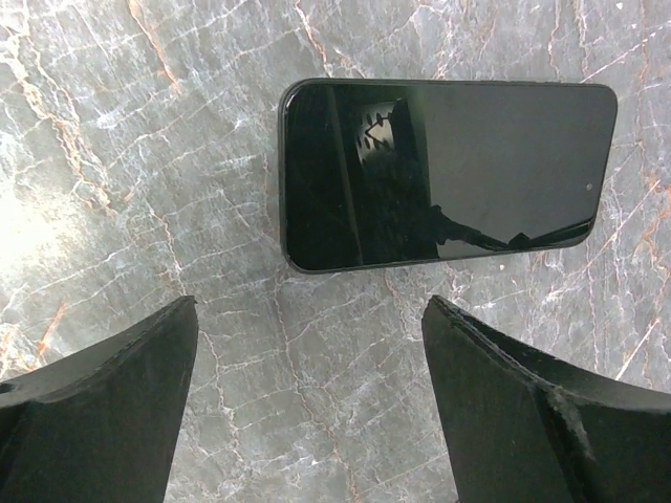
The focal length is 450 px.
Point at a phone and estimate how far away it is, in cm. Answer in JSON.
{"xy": [448, 172], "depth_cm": 18.2}
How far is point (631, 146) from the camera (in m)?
0.21
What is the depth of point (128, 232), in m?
0.15
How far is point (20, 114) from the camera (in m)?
0.14
